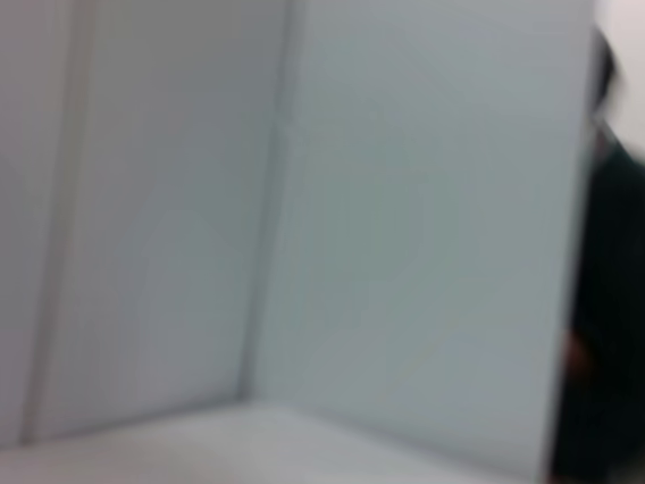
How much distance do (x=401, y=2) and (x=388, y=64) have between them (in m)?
0.084

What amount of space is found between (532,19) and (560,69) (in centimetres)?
7.5

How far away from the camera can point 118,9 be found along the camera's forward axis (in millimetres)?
641

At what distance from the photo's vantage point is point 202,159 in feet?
2.625

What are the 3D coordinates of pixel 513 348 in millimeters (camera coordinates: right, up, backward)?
(244, -136, -893)

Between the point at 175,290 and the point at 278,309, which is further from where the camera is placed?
the point at 278,309

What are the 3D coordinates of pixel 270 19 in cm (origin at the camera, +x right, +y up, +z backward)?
(-6.8, 29.0, -90.6)

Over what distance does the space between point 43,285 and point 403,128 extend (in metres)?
0.533

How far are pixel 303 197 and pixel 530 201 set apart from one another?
31.1cm

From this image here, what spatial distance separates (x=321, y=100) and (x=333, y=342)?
13.64 inches

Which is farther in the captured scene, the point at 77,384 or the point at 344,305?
the point at 344,305

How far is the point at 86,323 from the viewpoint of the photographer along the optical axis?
65.9cm

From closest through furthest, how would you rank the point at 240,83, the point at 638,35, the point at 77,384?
the point at 77,384, the point at 240,83, the point at 638,35

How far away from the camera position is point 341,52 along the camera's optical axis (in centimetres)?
98.7

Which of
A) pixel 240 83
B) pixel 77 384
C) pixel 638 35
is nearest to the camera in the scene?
pixel 77 384

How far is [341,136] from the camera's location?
983mm

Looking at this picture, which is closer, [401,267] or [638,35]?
[401,267]

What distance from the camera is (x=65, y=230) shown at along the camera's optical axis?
2.023 ft

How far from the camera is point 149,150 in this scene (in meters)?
0.706

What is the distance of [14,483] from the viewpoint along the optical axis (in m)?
0.530

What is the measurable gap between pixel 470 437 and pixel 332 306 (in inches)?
9.90

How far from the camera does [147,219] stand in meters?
0.718

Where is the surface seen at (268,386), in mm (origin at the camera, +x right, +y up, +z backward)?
(-78, -211, -1004)
